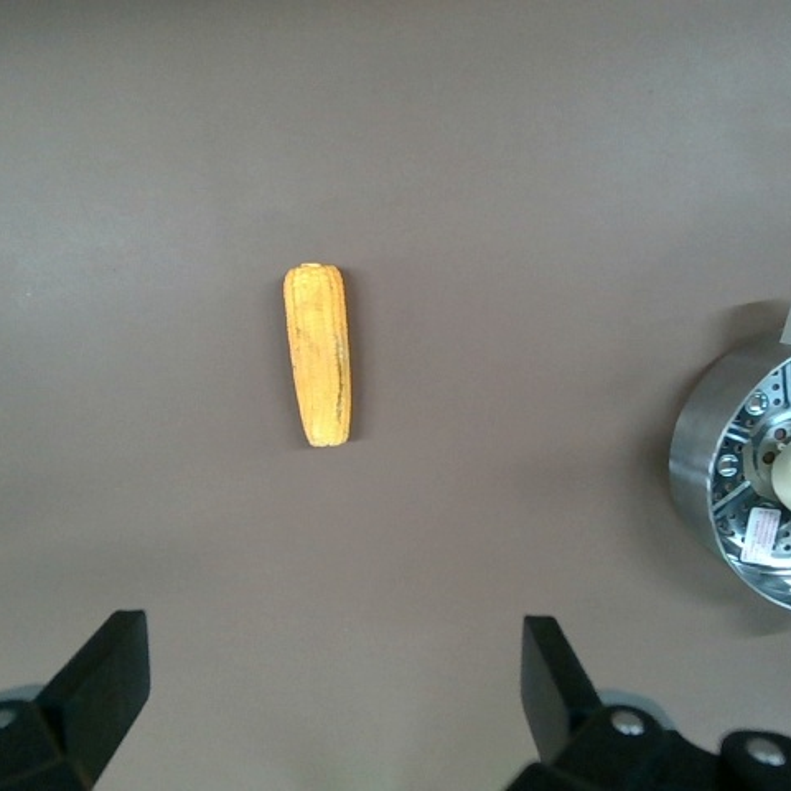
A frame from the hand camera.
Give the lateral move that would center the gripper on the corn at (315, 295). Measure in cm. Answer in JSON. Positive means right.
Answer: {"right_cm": -4.1}
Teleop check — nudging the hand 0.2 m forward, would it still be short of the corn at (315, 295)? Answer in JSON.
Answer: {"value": true}
